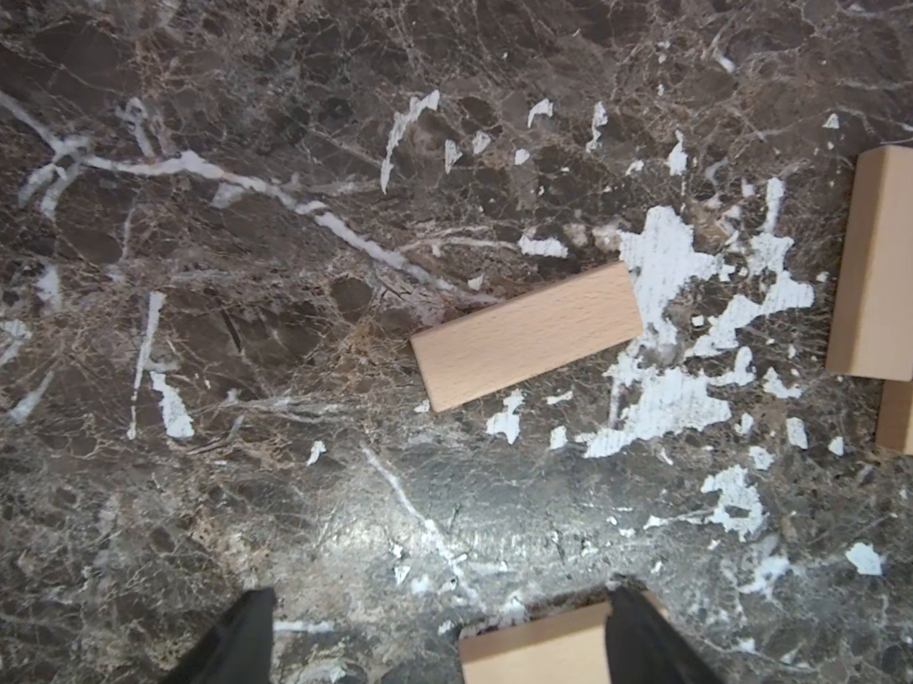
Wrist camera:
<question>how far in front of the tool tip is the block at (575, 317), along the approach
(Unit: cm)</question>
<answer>About 11.3 centimetres.</answer>
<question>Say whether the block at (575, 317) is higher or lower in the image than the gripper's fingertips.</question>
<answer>Higher.</answer>
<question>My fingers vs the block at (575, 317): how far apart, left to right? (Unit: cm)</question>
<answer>Right: 5.2 centimetres.</answer>
